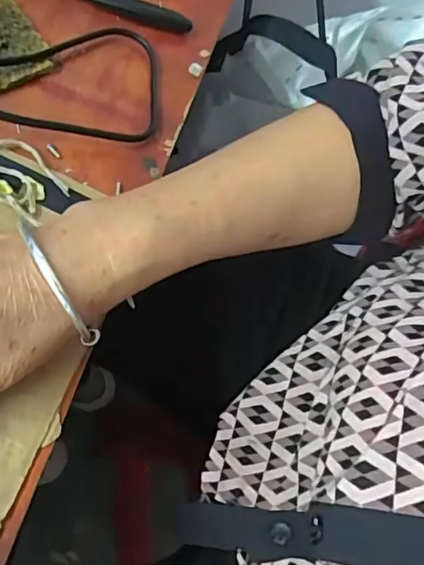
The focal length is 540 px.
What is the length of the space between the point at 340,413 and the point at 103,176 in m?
0.179

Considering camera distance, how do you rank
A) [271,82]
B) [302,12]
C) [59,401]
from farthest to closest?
[302,12] > [271,82] > [59,401]

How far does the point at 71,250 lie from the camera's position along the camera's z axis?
0.225m

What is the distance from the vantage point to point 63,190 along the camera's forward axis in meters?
0.283

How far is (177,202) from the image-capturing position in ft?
0.828

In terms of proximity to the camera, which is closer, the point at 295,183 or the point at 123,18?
the point at 295,183

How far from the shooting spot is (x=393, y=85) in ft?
0.939

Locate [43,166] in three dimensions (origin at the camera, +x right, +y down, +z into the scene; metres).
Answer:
(-0.092, -0.063, 0.283)

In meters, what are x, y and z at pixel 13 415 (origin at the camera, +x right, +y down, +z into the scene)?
(-0.091, 0.060, 0.242)

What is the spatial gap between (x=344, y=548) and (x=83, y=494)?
73.9 centimetres

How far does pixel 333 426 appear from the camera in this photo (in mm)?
291

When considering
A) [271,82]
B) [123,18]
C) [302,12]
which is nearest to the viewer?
[123,18]

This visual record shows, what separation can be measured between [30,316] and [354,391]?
0.560 ft

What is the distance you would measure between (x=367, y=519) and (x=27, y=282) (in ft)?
0.577

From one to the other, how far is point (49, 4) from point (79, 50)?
0.045 metres

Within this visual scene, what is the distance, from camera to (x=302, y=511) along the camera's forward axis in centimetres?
31.7

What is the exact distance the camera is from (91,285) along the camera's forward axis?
0.223 metres

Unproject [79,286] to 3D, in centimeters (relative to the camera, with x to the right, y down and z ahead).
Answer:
(-5.6, 0.1, 22.0)

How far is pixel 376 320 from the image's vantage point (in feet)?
1.041

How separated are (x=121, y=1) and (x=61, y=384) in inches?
9.59

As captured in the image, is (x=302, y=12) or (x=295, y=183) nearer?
(x=295, y=183)

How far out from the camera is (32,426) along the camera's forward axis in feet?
0.796
